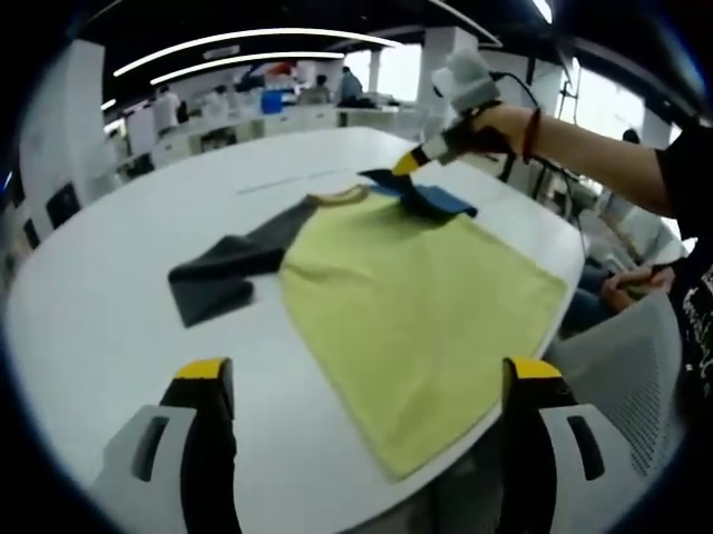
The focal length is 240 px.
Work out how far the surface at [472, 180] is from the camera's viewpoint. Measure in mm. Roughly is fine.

612 mm.

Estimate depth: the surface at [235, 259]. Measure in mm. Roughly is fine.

265 mm.

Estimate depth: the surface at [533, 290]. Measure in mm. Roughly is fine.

283 mm.

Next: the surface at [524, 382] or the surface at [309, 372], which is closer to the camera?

The surface at [524, 382].

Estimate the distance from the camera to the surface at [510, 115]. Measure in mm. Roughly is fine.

189 mm.

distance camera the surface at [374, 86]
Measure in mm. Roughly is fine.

4747 mm.

